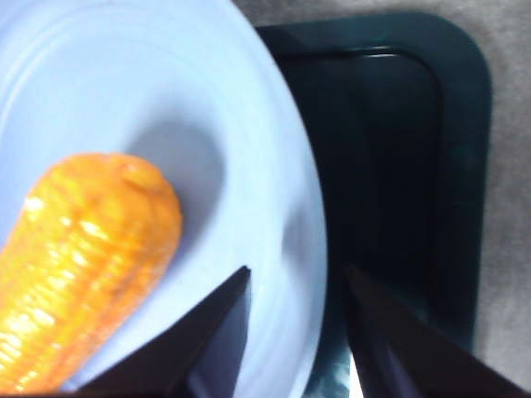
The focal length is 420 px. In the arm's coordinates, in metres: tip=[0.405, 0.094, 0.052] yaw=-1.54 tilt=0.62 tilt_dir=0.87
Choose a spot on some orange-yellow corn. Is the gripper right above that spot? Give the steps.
Orange-yellow corn: pixel (75, 264)
Going straight down, the gripper lands at: (299, 278)
Offset right in the picture ≈ -0.060 m
Offset up in the picture ≈ 0.003 m
Picture right, in the arm's axes = (cos(yaw), sin(yaw)) = (cos(-1.54), sin(-1.54)) = (0.031, -1.000)
Picture up, in the arm's axes = (-sin(yaw), cos(yaw)) = (1.000, 0.031)
Move = offset right · picture right + offset up · picture up = -0.060 · (0.031, -1.000) + 0.003 · (1.000, 0.031) = (0.001, 0.060) m
Target = tip + move = (0.405, 0.094) + (0.001, 0.060) = (0.406, 0.154) m
Distance to move = √(0.001² + 0.060²) = 0.060 m
Lined up (within 0.02 m)? 0.060 ≥ 0.02, so no
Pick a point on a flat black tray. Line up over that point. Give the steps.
Flat black tray: pixel (400, 170)
Going straight down, the gripper lands at: (299, 278)
Offset right in the picture ≈ 0.026 m
Offset up in the picture ≈ 0.032 m
Picture right, in the arm's axes = (cos(yaw), sin(yaw)) = (cos(-1.54), sin(-1.54)) = (0.031, -1.000)
Picture up, in the arm's axes = (-sin(yaw), cos(yaw)) = (1.000, 0.031)
Move = offset right · picture right + offset up · picture up = 0.026 · (0.031, -1.000) + 0.032 · (1.000, 0.031) = (0.033, -0.025) m
Target = tip + move = (0.405, 0.094) + (0.033, -0.025) = (0.438, 0.069) m
Distance to move = √(0.033² + (-0.025)²) = 0.041 m
Lined up already (within 0.02 m)? 0.041 ≥ 0.02, so no
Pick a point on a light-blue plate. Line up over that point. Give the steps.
Light-blue plate: pixel (131, 67)
Going straight down, the gripper lands at: (299, 278)
Offset right in the picture ≈ -0.078 m
Offset up in the picture ≈ 0.073 m
Picture right, in the arm's axes = (cos(yaw), sin(yaw)) = (cos(-1.54), sin(-1.54)) = (0.031, -1.000)
Picture up, in the arm's axes = (-sin(yaw), cos(yaw)) = (1.000, 0.031)
Move = offset right · picture right + offset up · picture up = -0.078 · (0.031, -1.000) + 0.073 · (1.000, 0.031) = (0.071, 0.080) m
Target = tip + move = (0.405, 0.094) + (0.071, 0.080) = (0.476, 0.174) m
Distance to move = √(0.071² + 0.080²) = 0.107 m
Lined up already (within 0.02 m)? 0.107 ≥ 0.02, so no
